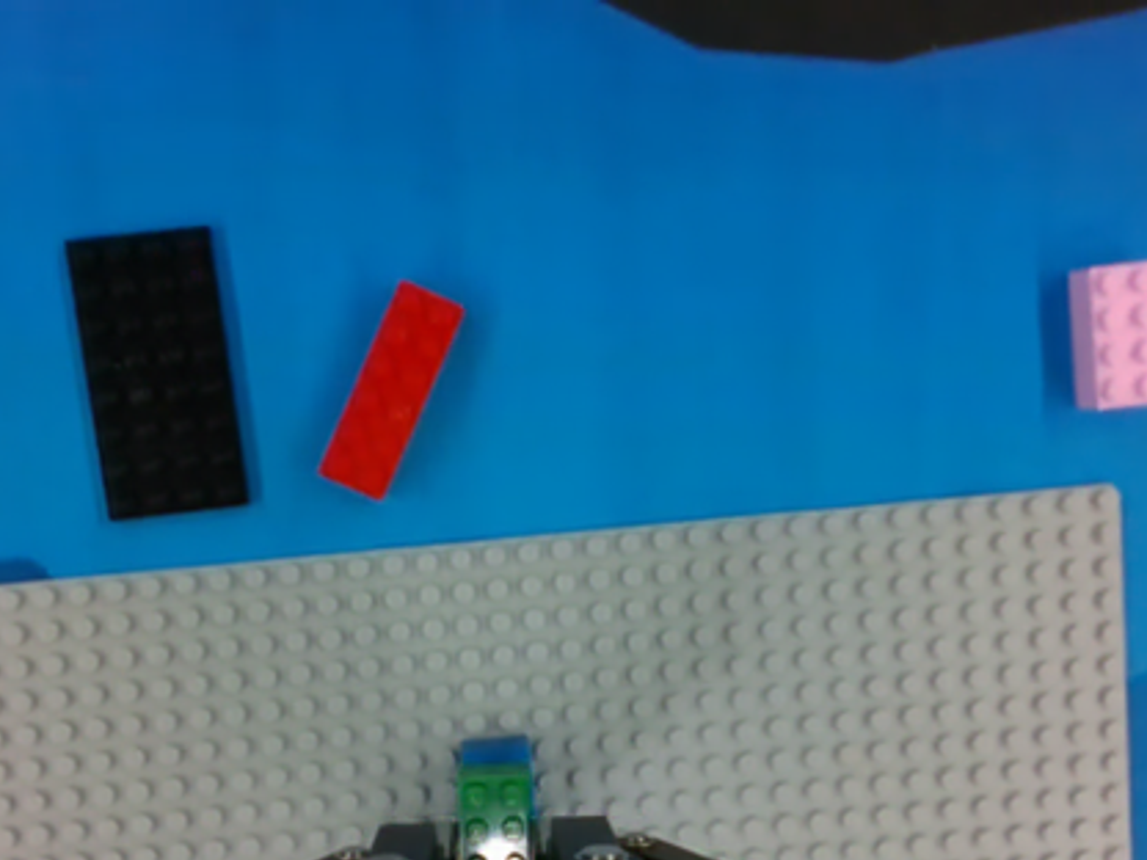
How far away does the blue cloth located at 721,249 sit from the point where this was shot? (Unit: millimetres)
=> Looks like 286 millimetres.
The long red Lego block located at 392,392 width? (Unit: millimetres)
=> I'd say 15 millimetres.
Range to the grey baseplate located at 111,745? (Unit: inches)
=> Approximately 11.5 inches.
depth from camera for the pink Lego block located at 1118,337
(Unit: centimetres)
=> It's roughly 28.3 centimetres from the lens.
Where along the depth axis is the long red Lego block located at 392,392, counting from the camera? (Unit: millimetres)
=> It's roughly 277 millimetres from the lens.
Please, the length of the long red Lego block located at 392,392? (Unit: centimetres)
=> Roughly 4.7 centimetres.
